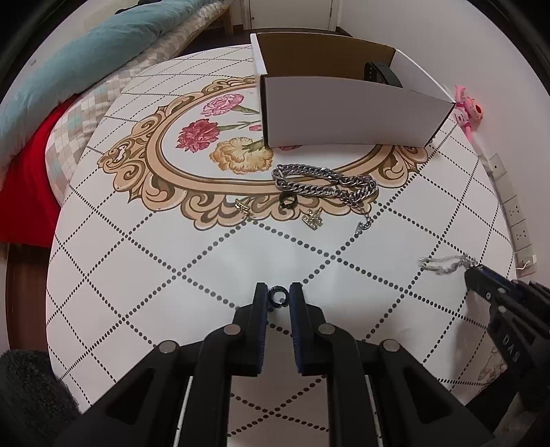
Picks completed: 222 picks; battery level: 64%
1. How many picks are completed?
222 picks are completed.
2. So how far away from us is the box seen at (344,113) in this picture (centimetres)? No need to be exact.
Looks like 13 centimeters.
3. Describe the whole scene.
A round table has a white cover with dotted diagonal lines and a floral design in an ornate brown border. An open box stands at the back, with a chain and several small metallic pieces in front of it. A black gripper reaches in from the bottom, another black mechanical part is at the right, and bedding is visible at the upper left.
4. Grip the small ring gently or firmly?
Gently
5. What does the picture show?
A black gripper holds a small dark ring over a round table with a patterned cover, where some jewellery and an open box are lying.
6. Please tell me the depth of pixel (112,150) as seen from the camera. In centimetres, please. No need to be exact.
Close to 17 centimeters.
